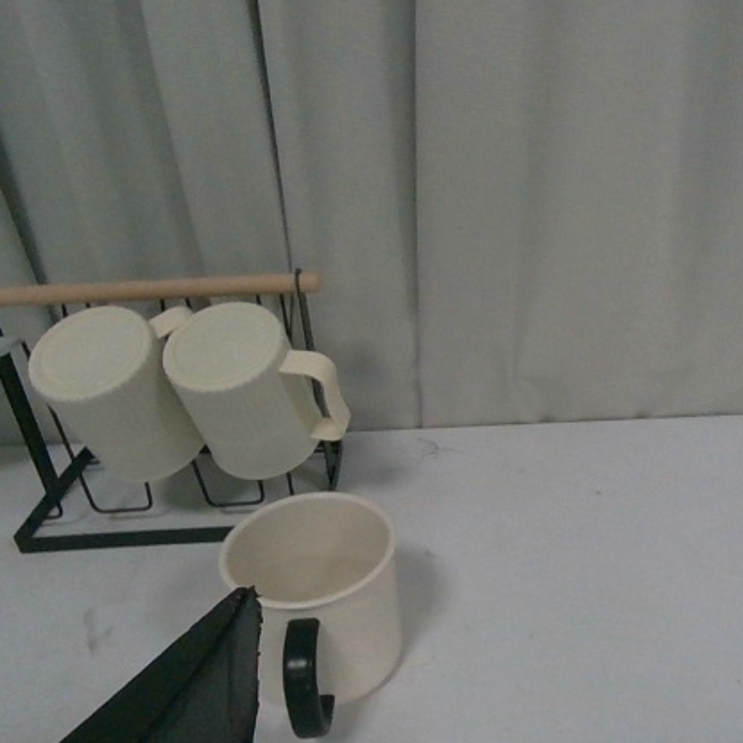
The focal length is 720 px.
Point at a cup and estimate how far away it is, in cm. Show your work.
Pixel: (314, 555)
Edges: (287, 497), (359, 696)
Span in pixels = √((359 - 287)² + (696 - 497)²) = 212 px
Actual span ≈ 11.9 cm
Distance = focal length · actual span / span in pixels = 720 · 11.9 / 212 = 40.4 cm
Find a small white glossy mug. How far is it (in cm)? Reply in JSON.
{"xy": [95, 364], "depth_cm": 42.3}
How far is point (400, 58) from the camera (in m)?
0.460
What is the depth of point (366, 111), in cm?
47.3
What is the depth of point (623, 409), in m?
0.653
